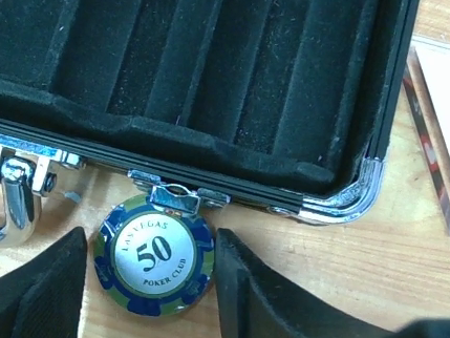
Can the hand, opened 0.068 m, get around the chip at 153,244? (yes/no) -> yes
